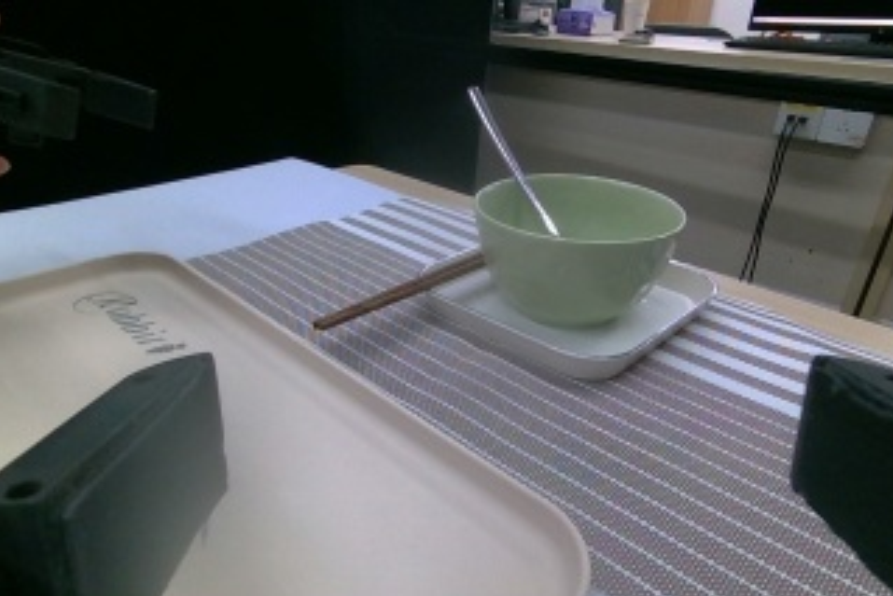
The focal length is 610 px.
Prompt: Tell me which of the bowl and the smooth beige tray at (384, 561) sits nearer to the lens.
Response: The smooth beige tray.

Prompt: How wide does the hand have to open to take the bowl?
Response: 0.104 metres.

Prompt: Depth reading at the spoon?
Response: 0.401 metres.

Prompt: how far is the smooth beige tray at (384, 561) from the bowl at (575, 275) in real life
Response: 0.179 metres.

